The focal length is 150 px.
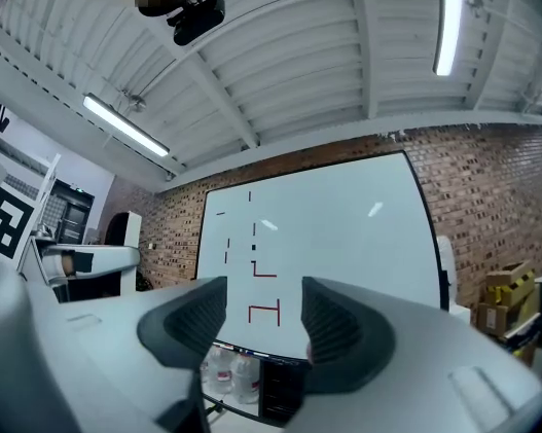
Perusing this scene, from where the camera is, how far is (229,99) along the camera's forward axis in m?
1.418

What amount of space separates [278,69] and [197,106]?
1046 mm

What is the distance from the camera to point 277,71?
1.177 m

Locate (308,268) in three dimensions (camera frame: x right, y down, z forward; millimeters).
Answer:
(155, 221, 637)

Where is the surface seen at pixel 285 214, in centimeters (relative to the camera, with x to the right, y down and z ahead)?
(7.0, -0.9, 74.9)

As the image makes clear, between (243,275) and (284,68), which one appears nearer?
(243,275)

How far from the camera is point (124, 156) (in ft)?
6.237

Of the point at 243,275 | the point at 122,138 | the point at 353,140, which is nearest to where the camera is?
the point at 243,275

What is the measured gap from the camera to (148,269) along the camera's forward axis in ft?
6.955

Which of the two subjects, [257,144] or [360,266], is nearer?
[360,266]

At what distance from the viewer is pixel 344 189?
0.673 metres

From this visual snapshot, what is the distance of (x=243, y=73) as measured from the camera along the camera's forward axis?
118.3 cm

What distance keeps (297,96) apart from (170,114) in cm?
164.3

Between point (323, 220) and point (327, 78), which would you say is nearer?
point (323, 220)

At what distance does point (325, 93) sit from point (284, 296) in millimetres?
1973

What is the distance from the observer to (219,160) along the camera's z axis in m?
2.231

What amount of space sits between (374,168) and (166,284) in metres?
2.631

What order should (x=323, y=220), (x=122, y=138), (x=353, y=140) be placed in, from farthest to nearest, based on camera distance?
1. (x=122, y=138)
2. (x=353, y=140)
3. (x=323, y=220)

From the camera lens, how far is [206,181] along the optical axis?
2.199m

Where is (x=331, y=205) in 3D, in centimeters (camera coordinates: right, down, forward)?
(27.3, -4.8, 67.6)

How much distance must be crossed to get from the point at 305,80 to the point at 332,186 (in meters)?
1.409

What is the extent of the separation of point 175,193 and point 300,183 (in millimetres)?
2494

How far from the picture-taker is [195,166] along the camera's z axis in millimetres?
2700
